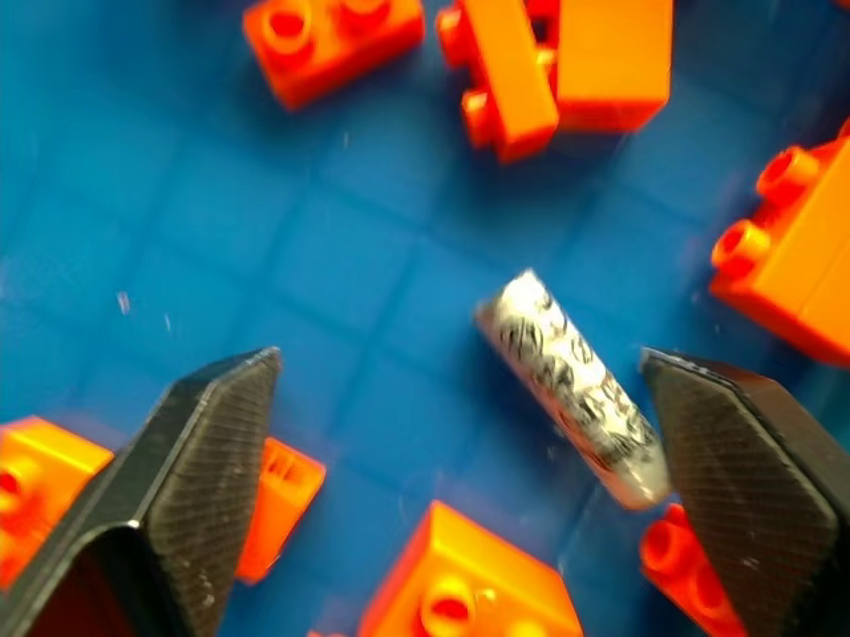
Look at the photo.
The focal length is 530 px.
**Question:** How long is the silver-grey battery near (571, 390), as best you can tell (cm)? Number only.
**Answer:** 4.8

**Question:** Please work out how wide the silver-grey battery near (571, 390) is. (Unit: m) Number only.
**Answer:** 0.014

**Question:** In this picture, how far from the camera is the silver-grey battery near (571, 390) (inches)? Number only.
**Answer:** 3.7

